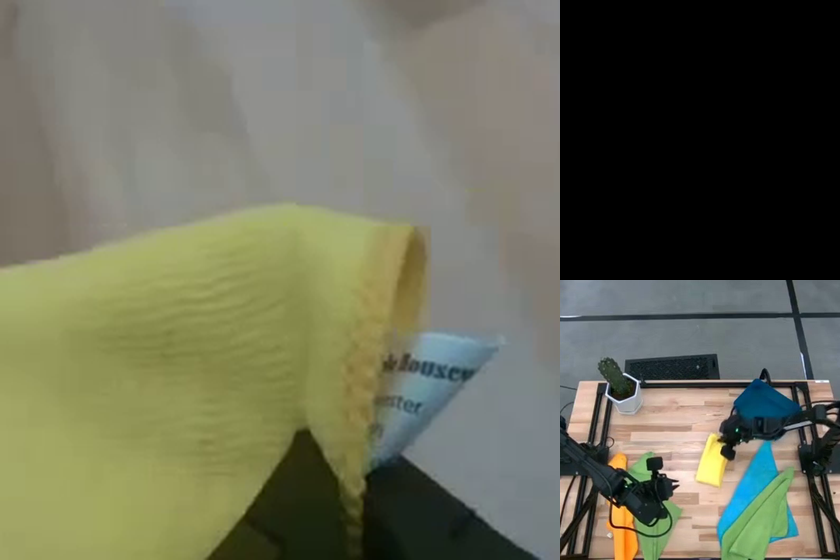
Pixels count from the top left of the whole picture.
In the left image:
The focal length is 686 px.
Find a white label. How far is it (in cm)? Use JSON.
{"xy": [436, 370], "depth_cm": 9.4}
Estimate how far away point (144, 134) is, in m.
0.19
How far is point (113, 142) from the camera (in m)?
0.19
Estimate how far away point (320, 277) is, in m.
0.11
